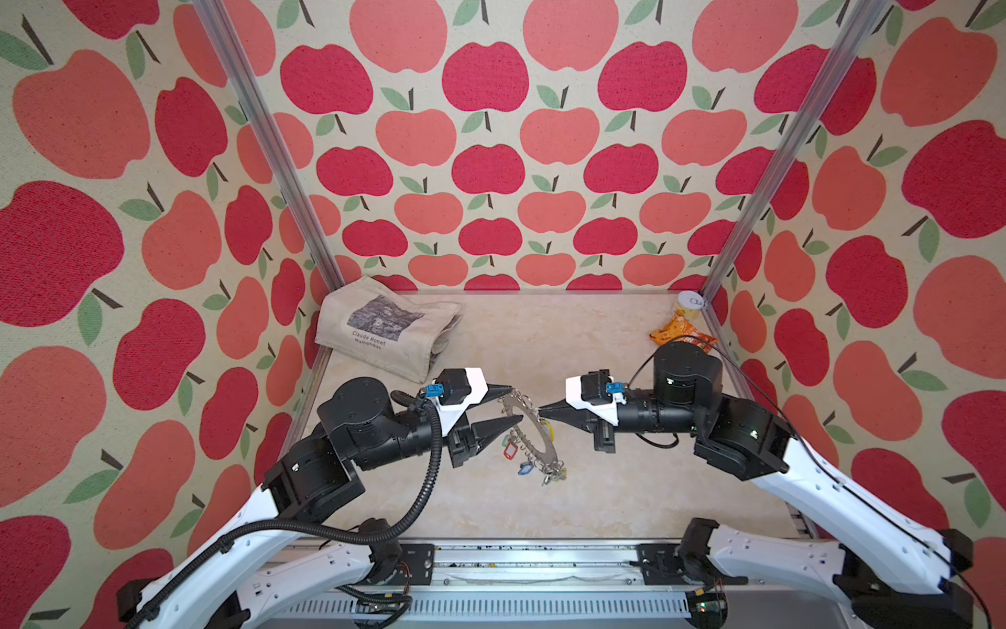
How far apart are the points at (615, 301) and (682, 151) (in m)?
0.456
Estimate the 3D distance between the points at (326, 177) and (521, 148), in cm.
50.4
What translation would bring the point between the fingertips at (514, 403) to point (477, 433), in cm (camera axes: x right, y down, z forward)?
-4.6, 2.4, -6.3
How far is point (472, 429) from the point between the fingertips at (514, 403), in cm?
8.3
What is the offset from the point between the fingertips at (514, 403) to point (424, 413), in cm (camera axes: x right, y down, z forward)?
-11.1, 0.3, -4.9
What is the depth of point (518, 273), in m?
1.238
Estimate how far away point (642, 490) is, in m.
0.843
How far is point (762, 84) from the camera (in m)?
0.824
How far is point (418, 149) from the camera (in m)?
0.943
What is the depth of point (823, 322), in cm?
81.2
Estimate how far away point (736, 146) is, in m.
0.922
